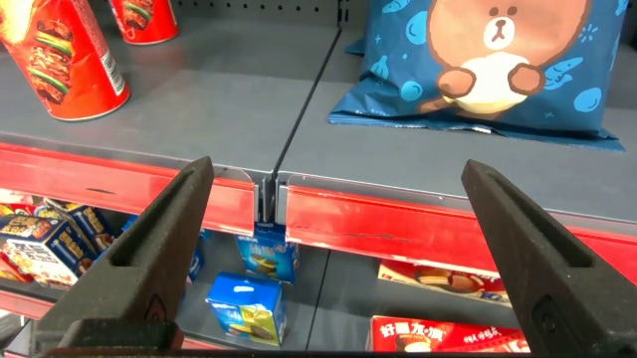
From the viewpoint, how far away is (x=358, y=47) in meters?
0.330

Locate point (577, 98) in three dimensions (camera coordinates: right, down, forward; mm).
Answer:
(158, -49, 194)

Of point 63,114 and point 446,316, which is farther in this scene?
point 446,316

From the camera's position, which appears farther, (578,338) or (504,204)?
(504,204)

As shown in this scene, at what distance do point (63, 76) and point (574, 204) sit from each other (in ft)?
1.173

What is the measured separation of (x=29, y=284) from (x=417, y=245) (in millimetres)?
737

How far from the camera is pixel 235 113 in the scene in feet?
0.877

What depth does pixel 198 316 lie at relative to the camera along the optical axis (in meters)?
0.523

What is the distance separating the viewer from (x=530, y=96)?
19.7cm

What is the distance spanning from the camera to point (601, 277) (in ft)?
0.237

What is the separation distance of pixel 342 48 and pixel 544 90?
0.202 m

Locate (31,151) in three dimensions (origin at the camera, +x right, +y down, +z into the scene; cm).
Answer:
(-22.4, -2.2, 25.6)

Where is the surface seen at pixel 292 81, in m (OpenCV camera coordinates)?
(-0.022, -0.091, 0.300)

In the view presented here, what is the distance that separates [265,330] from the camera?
18.60 inches

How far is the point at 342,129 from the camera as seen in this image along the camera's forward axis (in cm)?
24.3

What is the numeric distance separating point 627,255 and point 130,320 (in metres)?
0.238

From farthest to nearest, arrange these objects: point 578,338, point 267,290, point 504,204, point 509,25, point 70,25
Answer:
1. point 267,290
2. point 70,25
3. point 509,25
4. point 504,204
5. point 578,338

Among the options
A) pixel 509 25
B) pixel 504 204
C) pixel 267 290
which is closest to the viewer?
pixel 504 204

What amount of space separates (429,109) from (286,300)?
1.434ft

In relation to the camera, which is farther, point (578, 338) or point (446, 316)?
point (446, 316)

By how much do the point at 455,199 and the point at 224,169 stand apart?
0.150 meters

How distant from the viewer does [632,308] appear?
2.56 inches

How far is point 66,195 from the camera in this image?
26.2 centimetres
